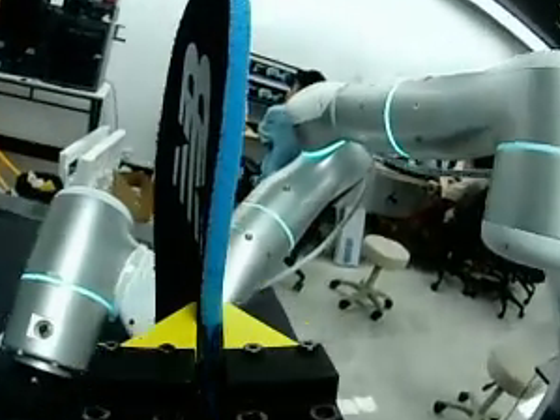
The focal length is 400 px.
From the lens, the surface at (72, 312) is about 31 cm away.
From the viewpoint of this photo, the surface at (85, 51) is 217 cm away.
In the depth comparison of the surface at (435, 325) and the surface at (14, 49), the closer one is the surface at (14, 49).
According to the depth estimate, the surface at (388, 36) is 321 cm from the camera.
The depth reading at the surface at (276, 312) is 81 cm.
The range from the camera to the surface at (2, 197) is 77 cm.
